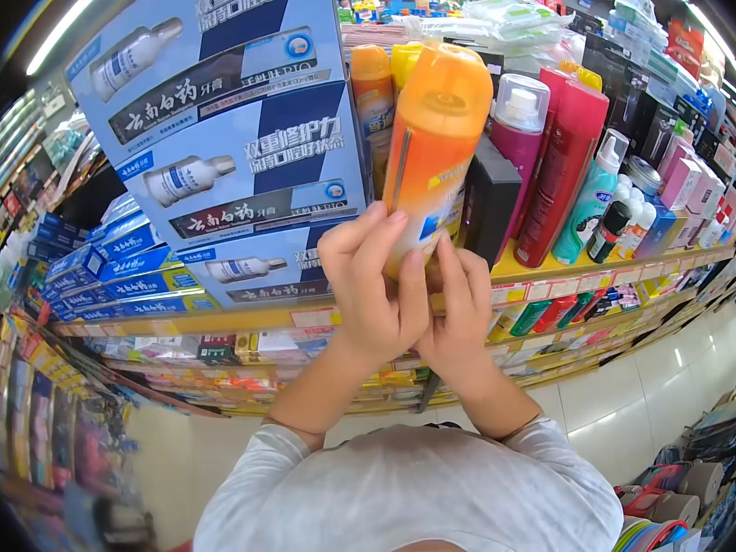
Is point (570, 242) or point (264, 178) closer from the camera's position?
point (264, 178)

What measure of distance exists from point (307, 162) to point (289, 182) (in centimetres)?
2.7

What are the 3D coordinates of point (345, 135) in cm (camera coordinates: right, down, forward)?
(-1.8, -10.9, 20.0)

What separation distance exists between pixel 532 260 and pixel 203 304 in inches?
18.94

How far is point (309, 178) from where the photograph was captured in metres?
0.23

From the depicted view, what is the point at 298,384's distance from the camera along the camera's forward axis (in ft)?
1.07

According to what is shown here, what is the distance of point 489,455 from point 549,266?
279mm

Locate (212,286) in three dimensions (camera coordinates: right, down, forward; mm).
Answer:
(-209, 13, 339)

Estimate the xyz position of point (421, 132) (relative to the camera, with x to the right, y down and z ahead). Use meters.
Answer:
(0.028, -0.077, 0.136)

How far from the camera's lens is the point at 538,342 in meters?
0.58

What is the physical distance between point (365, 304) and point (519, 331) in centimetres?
52.1

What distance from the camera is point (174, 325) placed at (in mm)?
399

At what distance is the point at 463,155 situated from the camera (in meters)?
0.15

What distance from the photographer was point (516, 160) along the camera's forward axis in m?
0.23

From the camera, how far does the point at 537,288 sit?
0.36m

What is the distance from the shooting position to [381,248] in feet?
0.56

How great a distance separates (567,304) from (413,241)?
0.46 m

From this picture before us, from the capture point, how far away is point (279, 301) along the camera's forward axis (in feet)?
1.23

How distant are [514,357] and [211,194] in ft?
2.71
